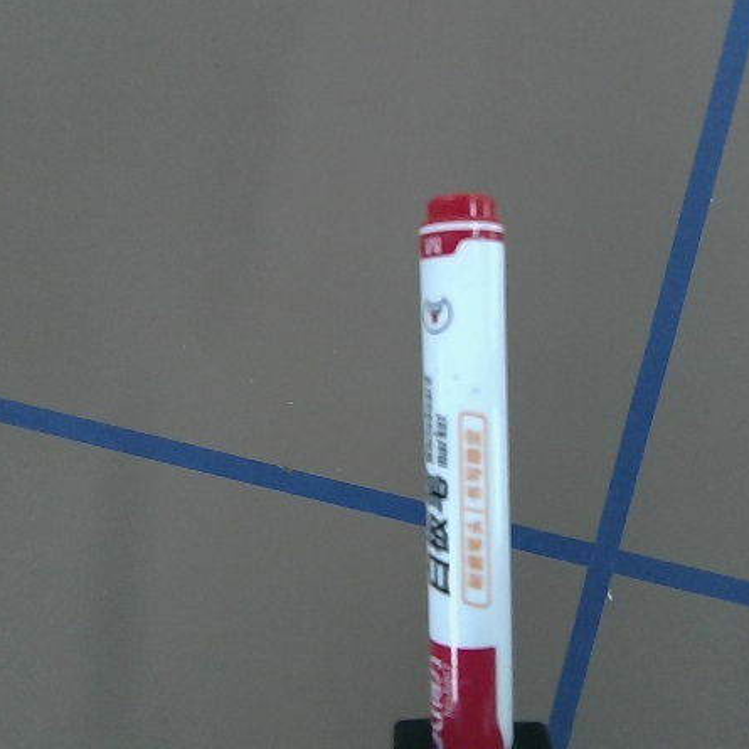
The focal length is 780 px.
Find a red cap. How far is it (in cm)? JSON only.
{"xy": [456, 206], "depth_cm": 12.3}
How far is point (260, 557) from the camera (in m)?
0.325
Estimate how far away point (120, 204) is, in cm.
31.7
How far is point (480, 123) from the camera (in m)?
0.310
